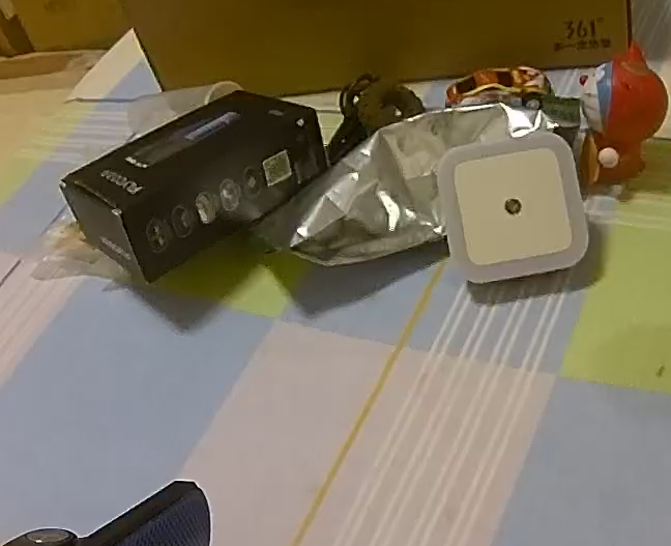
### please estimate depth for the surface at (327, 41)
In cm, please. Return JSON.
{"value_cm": 49.7}

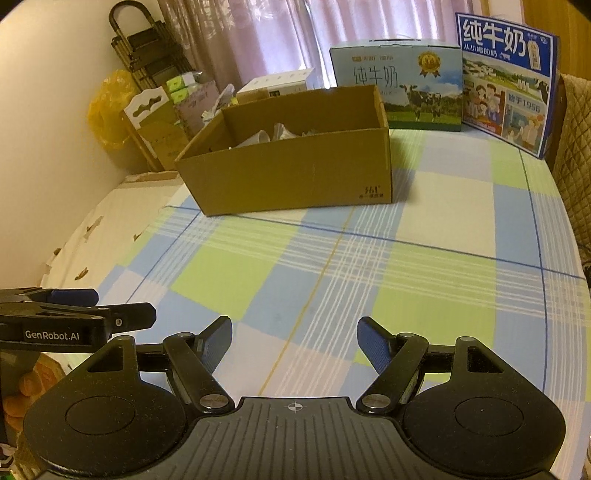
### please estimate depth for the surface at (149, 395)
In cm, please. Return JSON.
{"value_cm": 5.4}

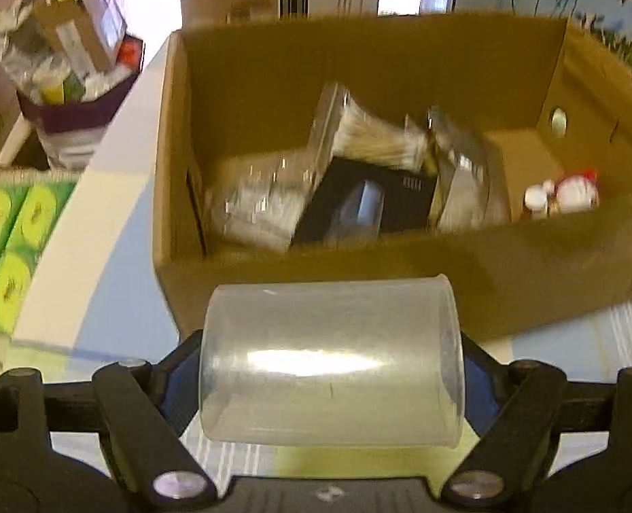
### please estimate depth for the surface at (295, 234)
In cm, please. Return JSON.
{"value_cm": 31.7}

